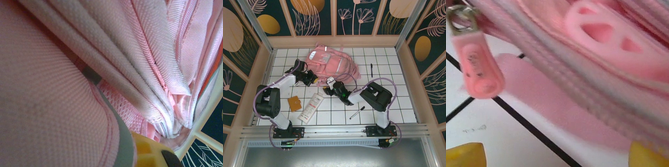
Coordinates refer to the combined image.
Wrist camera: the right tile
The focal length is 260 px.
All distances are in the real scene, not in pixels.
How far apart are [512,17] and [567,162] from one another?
9.8 centimetres

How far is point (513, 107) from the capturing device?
0.157 meters

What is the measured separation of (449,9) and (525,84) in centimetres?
10.4

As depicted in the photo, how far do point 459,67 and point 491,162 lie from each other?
70mm

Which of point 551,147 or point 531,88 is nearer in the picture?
point 551,147

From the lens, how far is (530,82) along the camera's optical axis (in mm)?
167

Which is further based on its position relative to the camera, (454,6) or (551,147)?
(551,147)

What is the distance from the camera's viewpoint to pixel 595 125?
0.499 feet

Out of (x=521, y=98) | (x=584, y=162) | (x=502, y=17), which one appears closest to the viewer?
(x=502, y=17)

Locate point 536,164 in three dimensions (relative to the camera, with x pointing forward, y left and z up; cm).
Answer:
(14.0, 1.1, -4.3)

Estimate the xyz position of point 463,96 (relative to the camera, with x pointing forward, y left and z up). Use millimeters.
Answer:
(161, 59, -8)

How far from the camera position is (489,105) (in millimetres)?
157

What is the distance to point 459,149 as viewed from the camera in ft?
0.279

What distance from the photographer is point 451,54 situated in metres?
0.179

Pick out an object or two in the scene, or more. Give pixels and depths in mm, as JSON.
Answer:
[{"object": "pink strap", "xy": [556, 98], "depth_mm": 161}]

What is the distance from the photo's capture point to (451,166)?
0.241ft

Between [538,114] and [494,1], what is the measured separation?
0.101 m

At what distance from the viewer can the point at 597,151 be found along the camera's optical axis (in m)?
0.144
